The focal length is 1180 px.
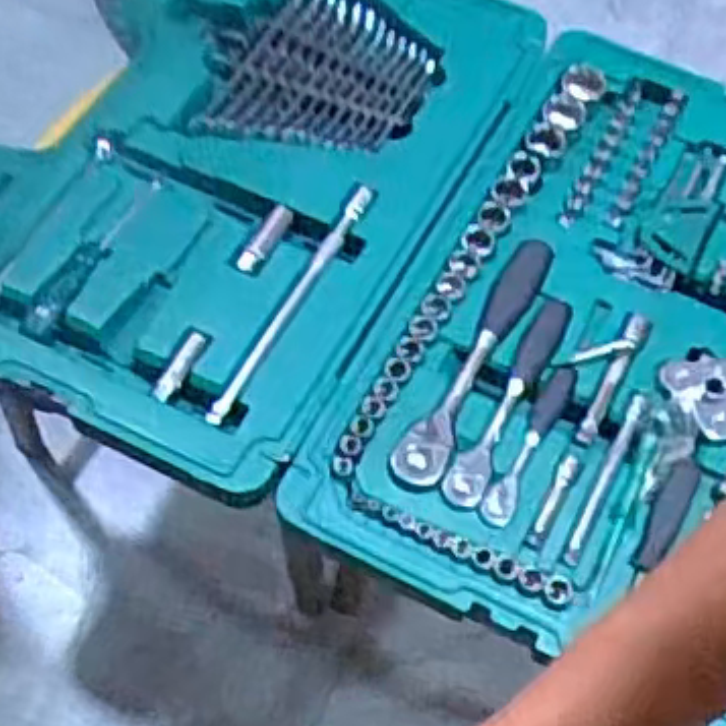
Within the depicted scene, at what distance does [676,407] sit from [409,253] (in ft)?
0.80

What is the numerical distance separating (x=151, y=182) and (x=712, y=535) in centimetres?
71.9

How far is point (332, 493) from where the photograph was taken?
83.8 centimetres

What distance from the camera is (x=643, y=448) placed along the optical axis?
86.0 cm

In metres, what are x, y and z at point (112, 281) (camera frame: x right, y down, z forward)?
(-0.200, -0.065, 0.943)

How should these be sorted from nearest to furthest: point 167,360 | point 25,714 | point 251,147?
point 167,360, point 251,147, point 25,714

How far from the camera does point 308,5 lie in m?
1.09

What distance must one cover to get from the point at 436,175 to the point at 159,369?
0.928ft

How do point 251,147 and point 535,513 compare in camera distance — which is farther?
point 251,147

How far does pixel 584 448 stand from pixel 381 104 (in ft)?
1.22

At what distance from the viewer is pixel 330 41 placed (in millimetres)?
1076

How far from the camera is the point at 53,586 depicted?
1.26 meters

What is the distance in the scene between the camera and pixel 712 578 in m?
0.37

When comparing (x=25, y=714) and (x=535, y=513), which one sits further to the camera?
(x=25, y=714)

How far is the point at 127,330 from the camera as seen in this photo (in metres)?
0.92

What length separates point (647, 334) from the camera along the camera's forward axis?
906 mm

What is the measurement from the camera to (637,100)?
40.50 inches

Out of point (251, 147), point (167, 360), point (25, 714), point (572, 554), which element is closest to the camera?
point (572, 554)

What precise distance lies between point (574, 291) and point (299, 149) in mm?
266

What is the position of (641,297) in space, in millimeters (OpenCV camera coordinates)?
(221, -52, 928)

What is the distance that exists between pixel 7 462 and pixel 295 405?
0.57 meters

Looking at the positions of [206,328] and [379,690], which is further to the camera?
[379,690]

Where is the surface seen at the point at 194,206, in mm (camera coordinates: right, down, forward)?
(-142, -132, 993)
